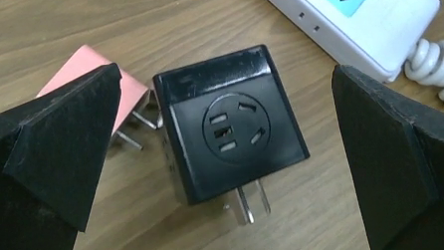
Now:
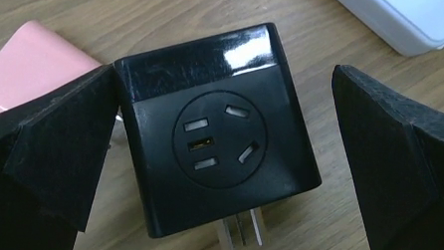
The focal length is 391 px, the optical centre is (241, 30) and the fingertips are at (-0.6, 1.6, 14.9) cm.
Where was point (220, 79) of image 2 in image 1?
[233, 85]
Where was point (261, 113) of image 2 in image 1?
[264, 107]
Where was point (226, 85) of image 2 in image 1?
[237, 89]
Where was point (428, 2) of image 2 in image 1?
[383, 43]
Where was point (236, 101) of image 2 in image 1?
[245, 100]
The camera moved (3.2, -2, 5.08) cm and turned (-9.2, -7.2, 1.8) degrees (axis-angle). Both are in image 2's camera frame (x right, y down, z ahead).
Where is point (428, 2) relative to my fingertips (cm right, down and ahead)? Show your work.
Same point in image 1: (383, 43)
Lens distortion: small
With the camera's turn undone = (383, 43) rotated by (9.2, 7.2, -1.8) degrees = (443, -27)
Shift in y = -27 − 2 = -29 px
Pixels from centre = -27 − 30 = -57 px
Depth = (focal length × move down − pixels from centre × move ahead) / shift = (391 × (-2) − (-57) × 5.08) / (-29) = (-782 − (-289.56)) / (-29) = -492.44 / (-29) = 17.0 cm
Right of the camera = (x − centre x) × depth / focal length = (428 − 241) × 17.0 / 391 = 8.1 cm
Down from the camera = (y − centre y) × depth / focal length = (2 − 30) × 17.0 / 391 = -1.2 cm
From the fingertips = (right, down, depth) − fingertips = (8.1, -1.2, 17.0) − (-0.6, 1.6, 14.9) = (8.7, -2.8, 2.1) cm
Would closing now pinch that exact spot? no
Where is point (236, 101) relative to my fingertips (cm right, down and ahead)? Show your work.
Same point in image 1: (245, 100)
Lens distortion: small
With the camera's turn undone = (245, 100) rotated by (9.2, 7.2, -1.8) degrees = (295, 36)
Shift in y = 36 − 101 = -65 px
Pixels from centre = 36 − 30 = 6 px
Depth = (focal length × move down − pixels from centre × move ahead) / shift = (391 × (-2) − 6 × 5.08) / (-65) = (-782 − 30.48) / (-65) = -812.48 / (-65) = 12.5 cm
Right of the camera = (x − centre x) × depth / focal length = (236 − 241) × 12.5 / 391 = -0.2 cm
Down from the camera = (y − centre y) × depth / focal length = (101 − 30) × 12.5 / 391 = 2.3 cm
From the fingertips = (right, down, depth) − fingertips = (-0.2, 2.3, 12.5) − (-0.6, 1.6, 14.9) = (0.4, 0.7, -2.4) cm
Would closing now pinch that exact spot? maybe
